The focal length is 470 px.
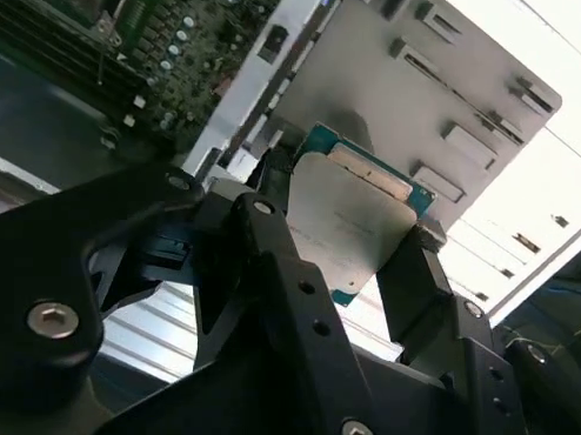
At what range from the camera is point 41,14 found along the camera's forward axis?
393mm

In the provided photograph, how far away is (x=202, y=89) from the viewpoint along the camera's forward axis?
417 millimetres

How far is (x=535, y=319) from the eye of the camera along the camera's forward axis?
4.911ft

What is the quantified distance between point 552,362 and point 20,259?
0.380 feet

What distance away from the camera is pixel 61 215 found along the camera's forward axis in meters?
0.084

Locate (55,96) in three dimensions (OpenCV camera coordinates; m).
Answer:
(-0.203, -0.104, 0.416)

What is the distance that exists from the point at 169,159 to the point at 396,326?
13.72 inches

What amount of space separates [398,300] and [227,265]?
0.197 ft

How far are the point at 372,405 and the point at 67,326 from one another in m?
0.045

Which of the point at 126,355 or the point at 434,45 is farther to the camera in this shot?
the point at 126,355

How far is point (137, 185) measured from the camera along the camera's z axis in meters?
0.102

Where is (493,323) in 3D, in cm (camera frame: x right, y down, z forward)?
(24.3, 12.8, 54.1)

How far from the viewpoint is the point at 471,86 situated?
41.4 cm

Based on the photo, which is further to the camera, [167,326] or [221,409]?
[167,326]

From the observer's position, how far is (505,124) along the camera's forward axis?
403 mm

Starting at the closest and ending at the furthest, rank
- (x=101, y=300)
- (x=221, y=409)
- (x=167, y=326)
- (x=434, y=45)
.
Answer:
(x=221, y=409) < (x=101, y=300) < (x=434, y=45) < (x=167, y=326)

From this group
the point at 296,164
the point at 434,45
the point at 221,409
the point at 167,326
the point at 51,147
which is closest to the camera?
the point at 221,409

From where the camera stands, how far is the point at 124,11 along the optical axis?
39.0cm

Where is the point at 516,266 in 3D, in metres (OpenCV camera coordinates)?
(0.253, 0.054, 0.505)

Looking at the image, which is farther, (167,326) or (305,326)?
(167,326)

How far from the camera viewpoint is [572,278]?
1338 millimetres

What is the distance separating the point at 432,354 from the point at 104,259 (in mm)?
76

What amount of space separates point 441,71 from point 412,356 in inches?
13.77
